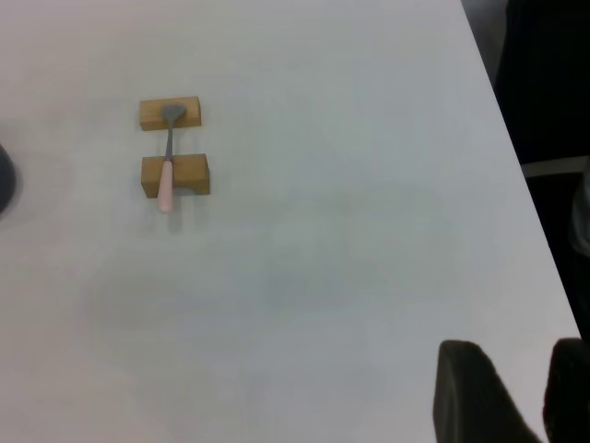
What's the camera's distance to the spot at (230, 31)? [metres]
0.670
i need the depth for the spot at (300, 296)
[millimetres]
504
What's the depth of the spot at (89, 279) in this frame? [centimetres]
50.6
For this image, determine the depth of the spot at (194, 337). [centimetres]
48.2
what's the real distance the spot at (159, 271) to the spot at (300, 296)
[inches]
5.1
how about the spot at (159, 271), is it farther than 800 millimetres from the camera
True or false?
False.
